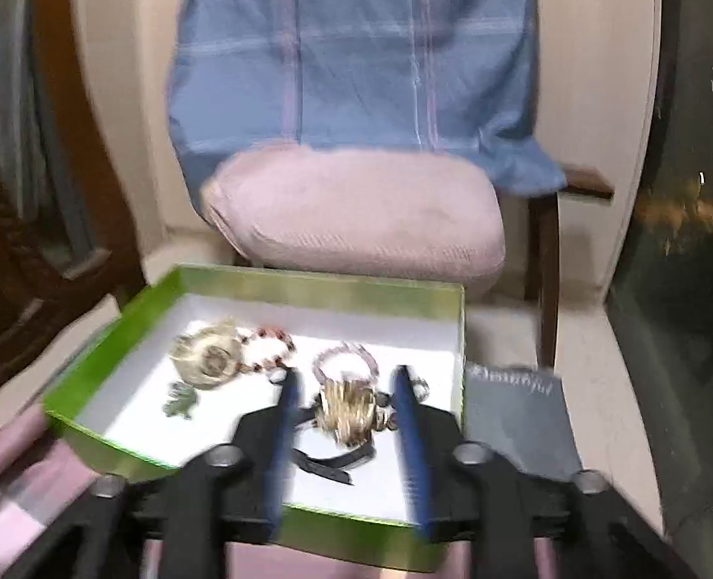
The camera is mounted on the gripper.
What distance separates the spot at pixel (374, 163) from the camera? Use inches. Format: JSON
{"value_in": 23.8}
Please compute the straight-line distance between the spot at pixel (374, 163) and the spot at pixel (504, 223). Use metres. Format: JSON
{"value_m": 0.613}
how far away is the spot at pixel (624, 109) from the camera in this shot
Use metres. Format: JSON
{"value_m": 0.792}
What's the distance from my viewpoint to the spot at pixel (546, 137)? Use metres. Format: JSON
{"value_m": 0.897}
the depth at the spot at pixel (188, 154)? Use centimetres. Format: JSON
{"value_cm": 89.1}
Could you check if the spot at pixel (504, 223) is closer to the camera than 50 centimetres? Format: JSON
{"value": false}
